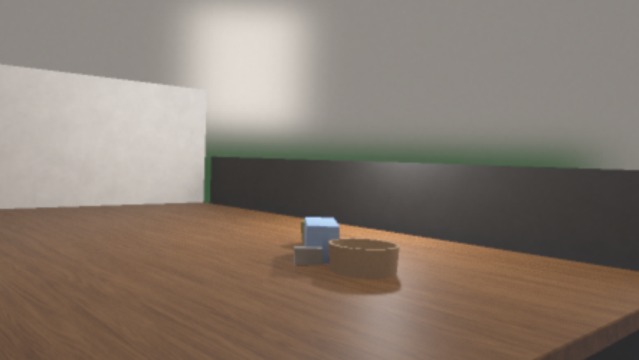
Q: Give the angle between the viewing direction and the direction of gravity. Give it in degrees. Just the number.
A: 88
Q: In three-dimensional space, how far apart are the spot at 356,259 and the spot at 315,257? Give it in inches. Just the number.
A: 5
